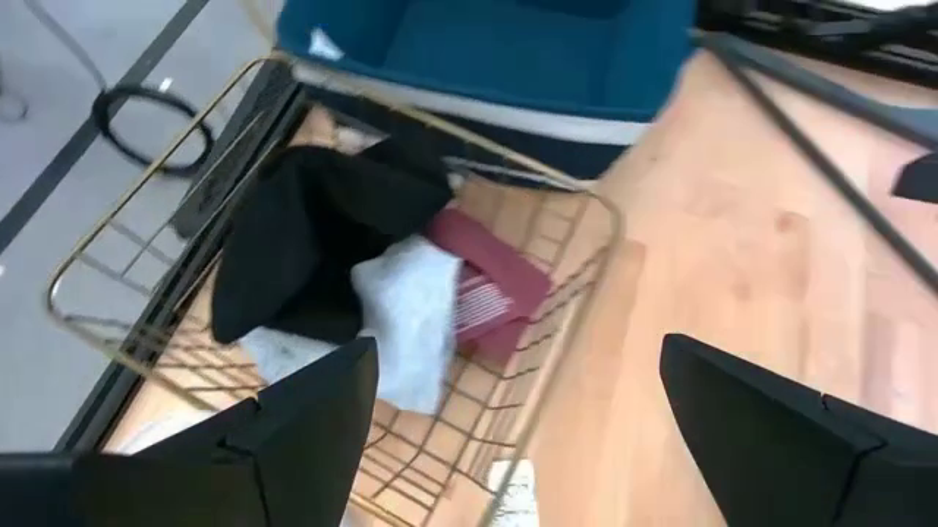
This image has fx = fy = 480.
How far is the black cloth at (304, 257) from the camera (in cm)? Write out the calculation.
Physical size ≈ 14.2 cm
Opposite edges: (257, 325), (385, 141)
Size in the image = sqrt((385 - 257)^2 + (325 - 141)^2) = 224 px
Distance = focal length * physical size / size in the image = 480 * 14.2 / 224 = 30.4 cm
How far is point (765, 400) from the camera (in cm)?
7.4
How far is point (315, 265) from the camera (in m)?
0.279
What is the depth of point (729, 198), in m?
0.444
